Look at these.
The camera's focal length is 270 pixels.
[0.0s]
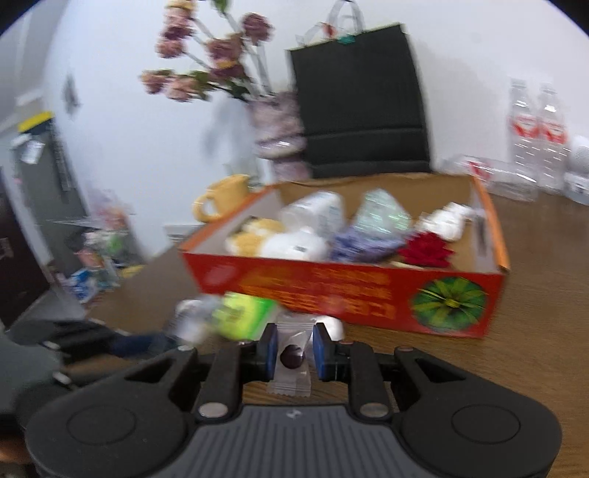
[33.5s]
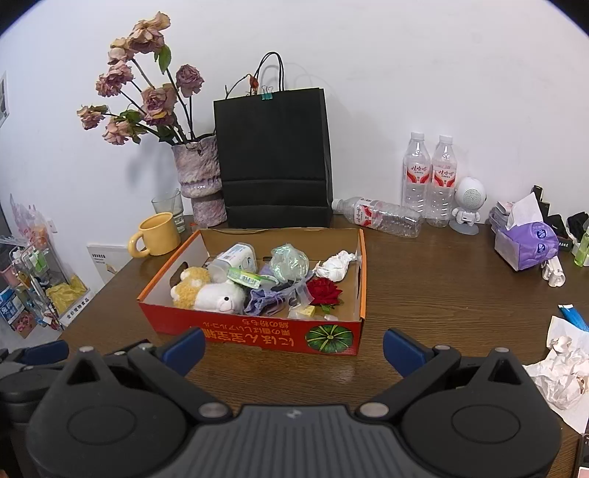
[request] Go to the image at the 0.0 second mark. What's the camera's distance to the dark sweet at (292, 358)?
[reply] About 4.9 inches
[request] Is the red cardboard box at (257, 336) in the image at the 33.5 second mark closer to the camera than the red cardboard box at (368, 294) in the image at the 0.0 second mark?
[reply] No
